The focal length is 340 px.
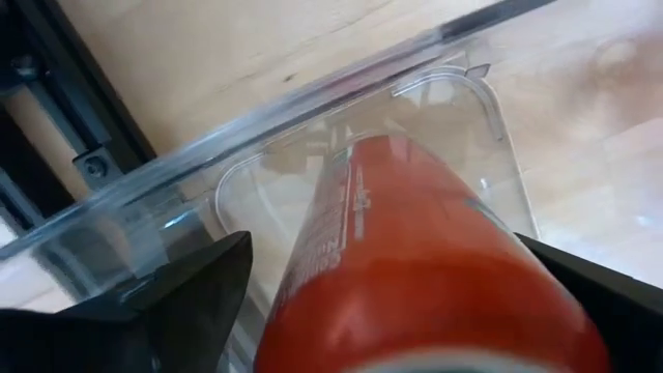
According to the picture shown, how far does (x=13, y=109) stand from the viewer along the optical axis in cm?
14.5

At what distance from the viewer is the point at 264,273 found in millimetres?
185

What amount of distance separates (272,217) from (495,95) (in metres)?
0.121

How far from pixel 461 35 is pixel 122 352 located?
0.513ft

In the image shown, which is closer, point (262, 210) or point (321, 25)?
point (321, 25)

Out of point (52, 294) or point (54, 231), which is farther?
point (52, 294)

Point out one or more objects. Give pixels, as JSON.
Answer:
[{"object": "red can", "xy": [414, 280]}]

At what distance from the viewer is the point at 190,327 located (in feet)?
0.238

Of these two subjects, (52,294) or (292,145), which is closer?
(292,145)

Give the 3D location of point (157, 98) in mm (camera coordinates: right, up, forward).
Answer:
(-82, 43, 155)

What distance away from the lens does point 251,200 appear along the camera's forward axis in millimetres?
171

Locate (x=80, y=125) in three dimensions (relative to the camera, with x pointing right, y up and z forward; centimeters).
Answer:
(-11.3, 2.9, 14.7)

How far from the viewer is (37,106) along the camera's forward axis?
0.504 ft

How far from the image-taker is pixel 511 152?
16.0 centimetres

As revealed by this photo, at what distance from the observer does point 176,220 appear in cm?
17.5

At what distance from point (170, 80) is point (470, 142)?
142mm

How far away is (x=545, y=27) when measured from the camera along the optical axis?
5.55 inches

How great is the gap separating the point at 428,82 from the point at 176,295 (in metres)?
0.131
